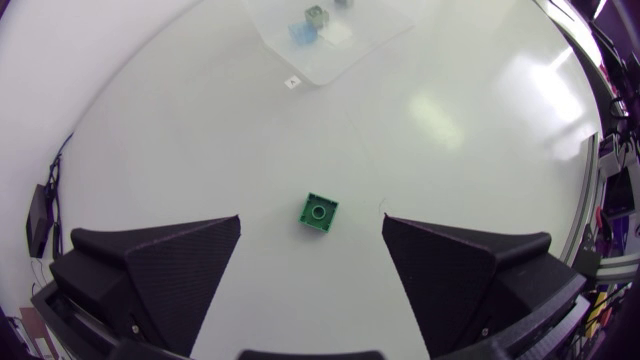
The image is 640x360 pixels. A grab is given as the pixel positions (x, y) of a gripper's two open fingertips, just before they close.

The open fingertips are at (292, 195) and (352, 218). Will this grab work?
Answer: Yes

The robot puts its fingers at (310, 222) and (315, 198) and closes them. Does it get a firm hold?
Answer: No

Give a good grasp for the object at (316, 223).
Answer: [[295, 204], [344, 222]]

